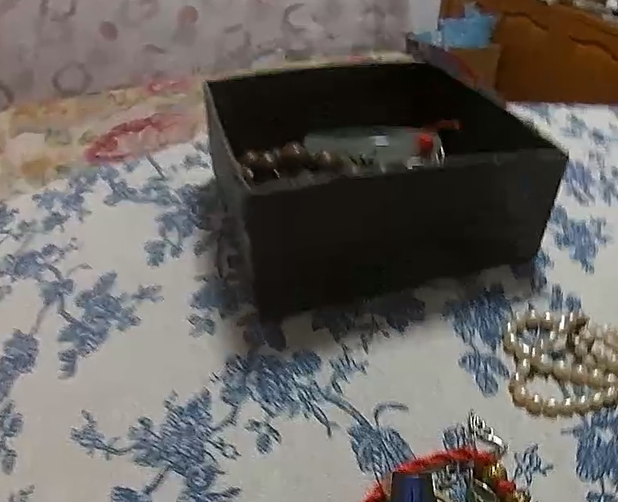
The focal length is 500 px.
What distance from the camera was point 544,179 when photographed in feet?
0.60

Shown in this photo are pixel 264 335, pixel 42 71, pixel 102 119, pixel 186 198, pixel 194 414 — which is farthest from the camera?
pixel 42 71

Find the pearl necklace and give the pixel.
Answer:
[609, 379]

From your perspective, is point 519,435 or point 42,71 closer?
point 519,435

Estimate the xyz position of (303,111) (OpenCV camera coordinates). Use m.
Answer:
(-0.005, -0.077, 0.271)

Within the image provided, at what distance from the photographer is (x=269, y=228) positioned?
0.16m

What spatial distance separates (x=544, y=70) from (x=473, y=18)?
1.252ft

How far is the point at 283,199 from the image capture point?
15.7 cm

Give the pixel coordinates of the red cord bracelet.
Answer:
[454, 461]

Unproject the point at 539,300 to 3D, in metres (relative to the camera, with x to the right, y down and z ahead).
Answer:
(0.095, 0.019, 0.193)

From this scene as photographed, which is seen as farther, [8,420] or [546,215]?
[546,215]

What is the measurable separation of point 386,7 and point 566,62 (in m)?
0.86

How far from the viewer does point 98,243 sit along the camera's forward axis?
0.24 meters

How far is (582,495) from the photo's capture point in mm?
124

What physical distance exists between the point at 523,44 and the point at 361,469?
1.91 metres

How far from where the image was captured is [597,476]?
128 mm

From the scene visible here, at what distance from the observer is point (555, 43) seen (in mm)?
1518

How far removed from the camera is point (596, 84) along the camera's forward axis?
1.39 m

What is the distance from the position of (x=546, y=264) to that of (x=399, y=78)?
0.13m
